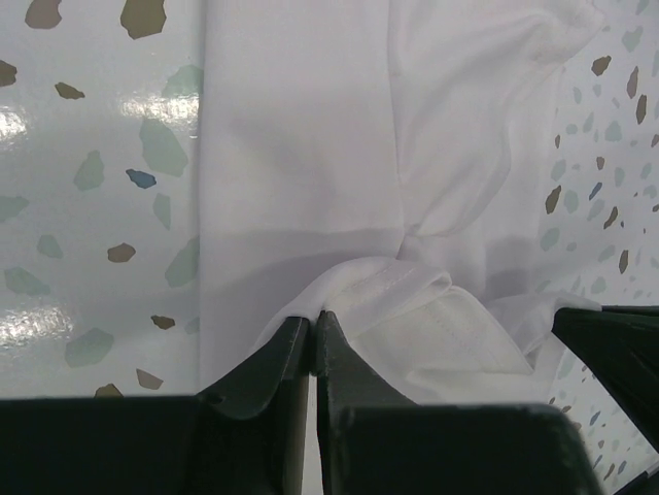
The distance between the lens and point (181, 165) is 0.166 m.
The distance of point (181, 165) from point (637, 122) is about 0.321 m.
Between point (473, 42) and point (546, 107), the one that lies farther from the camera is point (546, 107).
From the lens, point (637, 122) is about 0.294 m away.
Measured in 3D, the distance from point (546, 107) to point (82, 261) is 0.256 m.
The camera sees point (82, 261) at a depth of 0.158 m.
